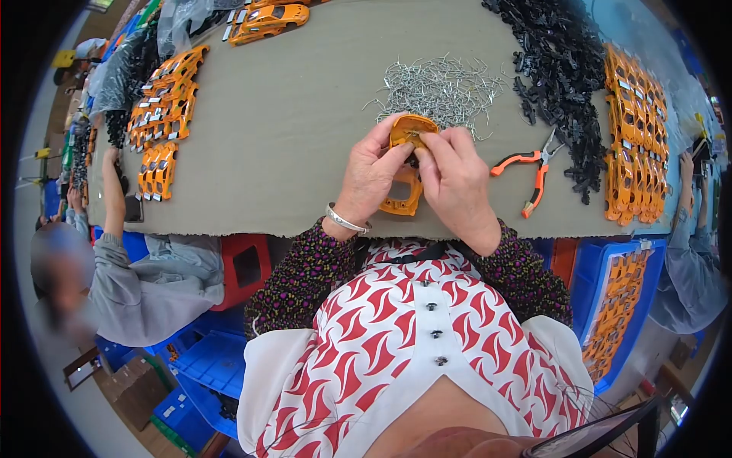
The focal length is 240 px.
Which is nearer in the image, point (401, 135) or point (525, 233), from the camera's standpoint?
point (401, 135)

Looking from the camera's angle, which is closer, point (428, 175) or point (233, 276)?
point (428, 175)

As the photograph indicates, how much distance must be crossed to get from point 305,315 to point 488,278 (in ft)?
0.83

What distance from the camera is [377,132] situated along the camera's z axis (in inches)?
9.91

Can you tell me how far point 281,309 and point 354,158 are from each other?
8.19 inches

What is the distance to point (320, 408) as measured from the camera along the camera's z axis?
0.15m

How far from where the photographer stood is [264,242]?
93.1 centimetres

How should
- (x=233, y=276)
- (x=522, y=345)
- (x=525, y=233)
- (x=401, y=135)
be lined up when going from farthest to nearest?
(x=233, y=276)
(x=525, y=233)
(x=401, y=135)
(x=522, y=345)

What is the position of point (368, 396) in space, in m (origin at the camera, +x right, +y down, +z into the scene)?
(-0.006, 0.139, 0.154)

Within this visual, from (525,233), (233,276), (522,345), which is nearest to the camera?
(522,345)

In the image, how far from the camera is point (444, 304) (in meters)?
0.24

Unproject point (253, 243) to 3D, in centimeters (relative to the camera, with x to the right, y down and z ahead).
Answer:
(-51.4, 7.7, 89.2)

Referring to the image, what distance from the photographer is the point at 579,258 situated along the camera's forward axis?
432mm

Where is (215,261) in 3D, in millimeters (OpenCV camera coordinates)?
(-537, 123, 647)

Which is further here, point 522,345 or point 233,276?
point 233,276

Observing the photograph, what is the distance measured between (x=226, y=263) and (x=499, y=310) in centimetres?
83.8

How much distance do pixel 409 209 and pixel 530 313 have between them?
0.23m

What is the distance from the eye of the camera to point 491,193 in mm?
326

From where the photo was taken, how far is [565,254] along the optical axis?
49.1 centimetres

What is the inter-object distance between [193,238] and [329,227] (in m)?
0.61

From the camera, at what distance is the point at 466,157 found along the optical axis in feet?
0.73

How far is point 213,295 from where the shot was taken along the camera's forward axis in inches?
20.37

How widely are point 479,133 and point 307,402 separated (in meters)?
0.39
